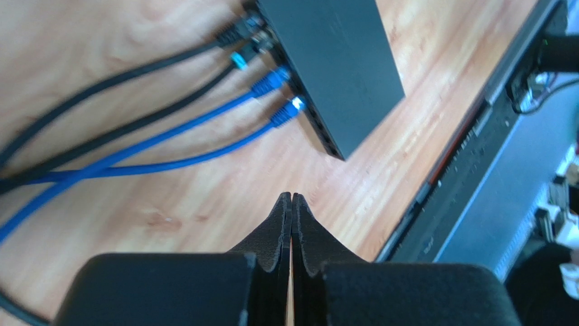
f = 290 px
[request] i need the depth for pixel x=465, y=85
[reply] 41.6 centimeters
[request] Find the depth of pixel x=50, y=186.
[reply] 17.6 centimeters
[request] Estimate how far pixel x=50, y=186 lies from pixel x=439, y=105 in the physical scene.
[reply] 41.7 centimeters
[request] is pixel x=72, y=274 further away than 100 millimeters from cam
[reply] Yes
